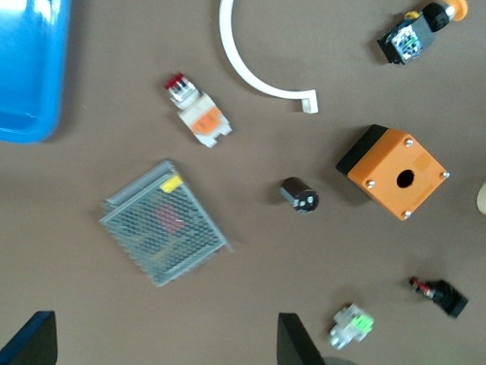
Q: how far from the capacitor are the gripper tips right now
Use cm. Roughly is fine.
A: 29
